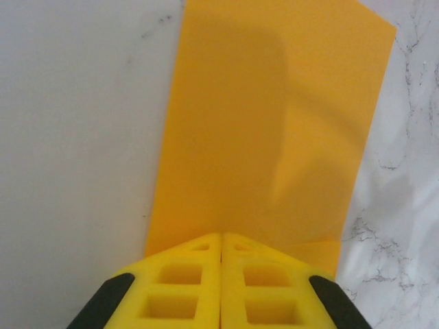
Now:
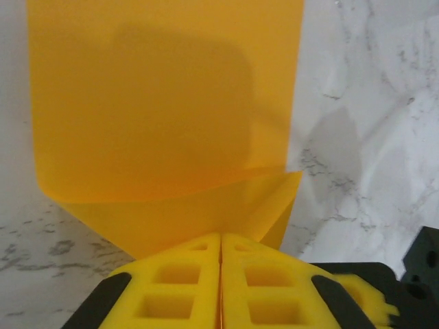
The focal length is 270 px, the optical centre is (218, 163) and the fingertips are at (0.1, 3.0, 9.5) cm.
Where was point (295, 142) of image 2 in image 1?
[352, 211]
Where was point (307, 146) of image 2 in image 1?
[360, 215]
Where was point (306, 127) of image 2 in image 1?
[363, 197]
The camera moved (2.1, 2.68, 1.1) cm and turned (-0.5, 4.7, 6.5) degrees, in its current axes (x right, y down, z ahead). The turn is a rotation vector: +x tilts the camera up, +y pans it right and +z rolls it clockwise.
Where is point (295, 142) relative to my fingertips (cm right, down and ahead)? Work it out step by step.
Match in image 1: (352, 211)
Lens distortion: small
With the camera's turn undone = (352, 211) rotated by (0.5, -4.7, -6.5) degrees = (330, 193)
Disparity in y = 193 − 142 = 51 px
Pixels from centre = 193 − 163 = 30 px
Depth = (focal length × move down − pixels from centre × move ahead) ÷ disparity = (270 × 2.68 − 30 × 1.1) ÷ 51 = (723.6 − 33) ÷ 51 = 690.6 ÷ 51 = 13.5 cm
Right of the camera = (x − centre x) × depth ÷ focal length = (295 − 218) × 13.5 ÷ 270 = 3.9 cm
Down from the camera = (y − centre y) × depth ÷ focal length = (142 − 163) × 13.5 ÷ 270 = -1.1 cm
Offset = (right, down, depth) − fingertips = (3.9, -1.1, 13.5) − (0.1, 3.0, 9.5) = (3.8, -4.1, 4.0) cm
Between the fingers? no
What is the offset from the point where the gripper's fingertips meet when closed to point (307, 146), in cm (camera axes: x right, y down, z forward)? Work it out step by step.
Match in image 1: (360, 215)
Lens distortion: small
With the camera's turn undone = (360, 215) rotated by (0.5, -4.7, -6.5) degrees = (337, 196)
Disparity in y = 196 − 146 = 50 px
Pixels from centre = 196 − 163 = 33 px
Depth = (focal length × move down − pixels from centre × move ahead) ÷ disparity = (270 × 2.68 − 33 × 1.1) ÷ 50 = (723.6 − 36.3) ÷ 50 = 687.3 ÷ 50 = 13.7 cm
Right of the camera = (x − centre x) × depth ÷ focal length = (307 − 218) × 13.7 ÷ 270 = 4.5 cm
Down from the camera = (y − centre y) × depth ÷ focal length = (146 − 163) × 13.7 ÷ 270 = -0.9 cm
Offset = (right, down, depth) − fingertips = (4.5, -0.9, 13.7) − (0.1, 3.0, 9.5) = (4.4, -3.9, 4.2) cm
Between the fingers? no
